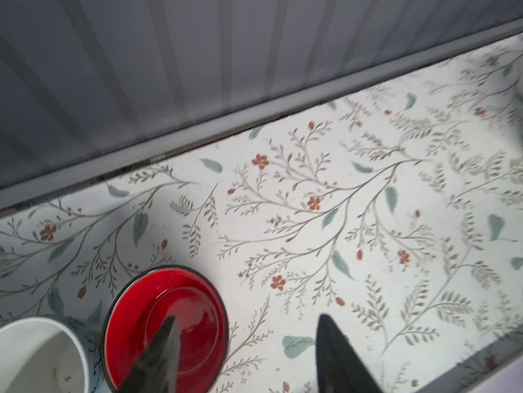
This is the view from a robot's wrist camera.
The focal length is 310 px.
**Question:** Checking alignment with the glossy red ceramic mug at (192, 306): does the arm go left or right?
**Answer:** left

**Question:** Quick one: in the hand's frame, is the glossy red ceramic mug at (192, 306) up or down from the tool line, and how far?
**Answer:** 14.6 centimeters down

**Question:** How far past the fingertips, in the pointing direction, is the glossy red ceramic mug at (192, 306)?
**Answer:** around 12.8 centimeters

